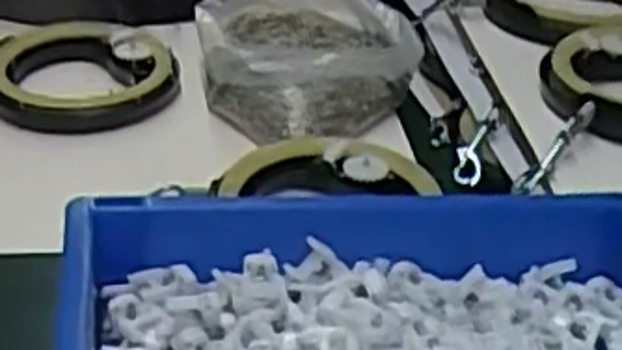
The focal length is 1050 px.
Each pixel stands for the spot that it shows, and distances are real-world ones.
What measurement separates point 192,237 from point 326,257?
65mm

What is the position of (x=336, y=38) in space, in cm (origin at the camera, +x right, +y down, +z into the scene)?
(1.7, -9.3, 71.5)

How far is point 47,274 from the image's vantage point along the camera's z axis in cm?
54.0

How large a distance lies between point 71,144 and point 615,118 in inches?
14.59

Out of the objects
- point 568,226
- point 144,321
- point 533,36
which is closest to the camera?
point 144,321

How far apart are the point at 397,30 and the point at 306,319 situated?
0.297m

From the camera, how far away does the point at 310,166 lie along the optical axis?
1.981 feet

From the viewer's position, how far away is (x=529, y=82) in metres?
0.672

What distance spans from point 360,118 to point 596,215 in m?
0.197

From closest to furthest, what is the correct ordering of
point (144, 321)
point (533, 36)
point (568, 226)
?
point (144, 321)
point (568, 226)
point (533, 36)

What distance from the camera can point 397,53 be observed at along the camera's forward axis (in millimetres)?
683

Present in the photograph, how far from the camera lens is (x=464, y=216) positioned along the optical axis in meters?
0.520

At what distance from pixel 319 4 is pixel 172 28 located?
151 millimetres

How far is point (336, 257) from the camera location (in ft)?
1.660

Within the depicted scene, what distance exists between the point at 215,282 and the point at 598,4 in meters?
0.399

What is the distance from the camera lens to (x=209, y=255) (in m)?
0.495

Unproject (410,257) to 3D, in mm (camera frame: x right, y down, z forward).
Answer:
(48, 41, 518)

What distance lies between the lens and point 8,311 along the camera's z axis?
520 mm

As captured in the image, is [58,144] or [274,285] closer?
[274,285]

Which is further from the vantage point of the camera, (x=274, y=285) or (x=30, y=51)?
(x=30, y=51)

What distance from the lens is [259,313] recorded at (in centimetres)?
47.9

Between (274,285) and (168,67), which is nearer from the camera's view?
(274,285)

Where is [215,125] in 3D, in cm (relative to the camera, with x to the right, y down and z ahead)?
(-6.5, -3.3, 70.7)
